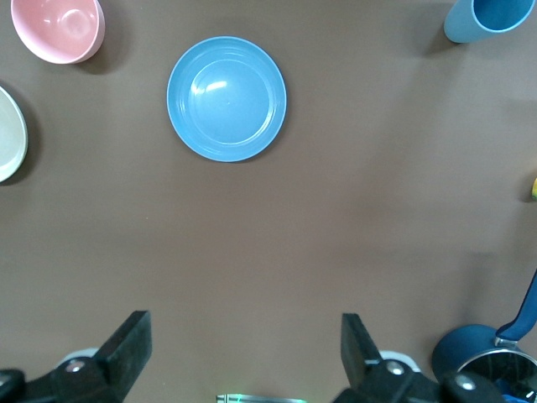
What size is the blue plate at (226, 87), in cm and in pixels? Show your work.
Actual size ≈ 20.1 cm
Edge pixels: (226, 37), (226, 161)
Size in pixels = 161 − 37 = 124 px
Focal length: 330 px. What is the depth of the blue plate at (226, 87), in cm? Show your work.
Depth = focal length × actual size ÷ size in pixels = 330 × 20.1 ÷ 124 = 53.5 cm
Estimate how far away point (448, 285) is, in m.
0.609
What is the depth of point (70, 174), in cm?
59.9
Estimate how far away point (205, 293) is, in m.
0.638
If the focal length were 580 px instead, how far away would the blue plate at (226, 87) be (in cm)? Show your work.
Depth = focal length × actual size ÷ size in pixels = 580 × 20.1 ÷ 124 = 94.0 cm
